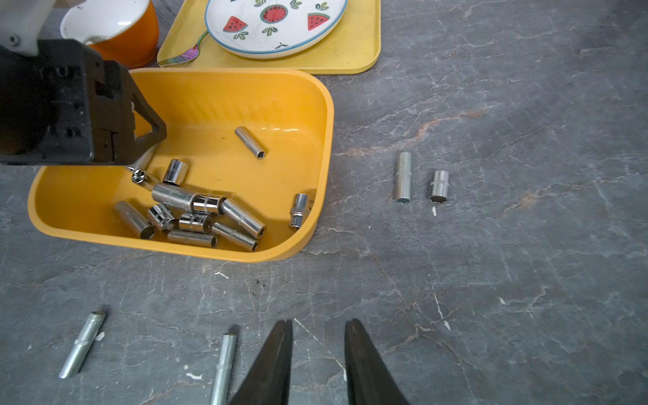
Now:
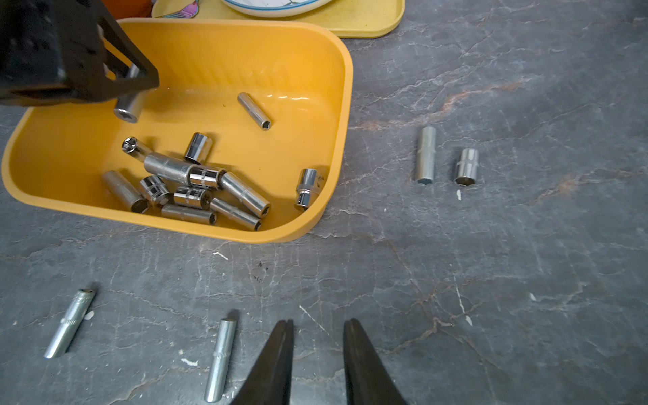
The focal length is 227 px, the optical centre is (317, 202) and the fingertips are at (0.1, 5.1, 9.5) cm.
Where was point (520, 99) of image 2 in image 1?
[484, 124]
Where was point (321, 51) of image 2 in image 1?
[306, 91]
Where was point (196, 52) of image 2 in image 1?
[197, 94]
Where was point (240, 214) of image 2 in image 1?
[239, 236]
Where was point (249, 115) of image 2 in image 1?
[245, 146]
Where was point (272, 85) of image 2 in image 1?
[266, 119]
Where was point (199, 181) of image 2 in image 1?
[202, 207]
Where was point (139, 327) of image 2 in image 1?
[147, 345]
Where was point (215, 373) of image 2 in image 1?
[218, 385]
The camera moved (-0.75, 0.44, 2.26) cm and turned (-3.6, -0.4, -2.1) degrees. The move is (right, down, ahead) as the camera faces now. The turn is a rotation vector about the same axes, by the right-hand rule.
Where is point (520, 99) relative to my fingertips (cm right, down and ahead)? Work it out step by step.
Same point in image 1: (484, 124)
Lens distortion: small
Corrected for the turn = (484, 124) rotated by (3.6, 0.4, 2.1) degrees = (493, 114)
Shift in x = 493 − 520 = -27 px
Pixels from centre = 493 − 317 = 176 px
Depth = (focal length × move right − pixels from centre × move ahead) ÷ shift = (227 × (-0.75) − 176 × 2.26) ÷ (-27) = (-170.25 − 397.76) ÷ (-27) = -568.01 ÷ (-27) = 21.0 cm
Right of the camera ≈ 18.9 cm
Down from the camera ≈ -8.9 cm
Offset = (right, down, depth) − fingertips = (18.9, -8.9, 21.0) − (0.1, 5.1, 9.5) = (18.8, -14.0, 11.5) cm
Would the fingertips close on that exact spot? no
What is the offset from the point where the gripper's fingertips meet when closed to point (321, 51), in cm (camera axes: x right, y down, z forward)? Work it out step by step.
Same point in image 1: (306, 91)
Lens distortion: small
Corrected for the turn = (306, 91) rotated by (3.6, 0.4, 2.1) degrees = (312, 72)
Shift in y = 72 − 51 = 21 px
Pixels from centre = 72 − 202 = -130 px
Depth = (focal length × move down − pixels from centre × move ahead) ÷ shift = (227 × 0.44 − (-130) × 2.26) ÷ 21 = (99.88 − (-293.8)) ÷ 21 = 393.68 ÷ 21 = 18.7 cm
Right of the camera ≈ 0.4 cm
Down from the camera ≈ -11.5 cm
Offset = (right, down, depth) − fingertips = (0.4, -11.5, 18.7) − (0.1, 5.1, 9.5) = (0.3, -16.6, 9.2) cm
Would the fingertips close on that exact spot? no
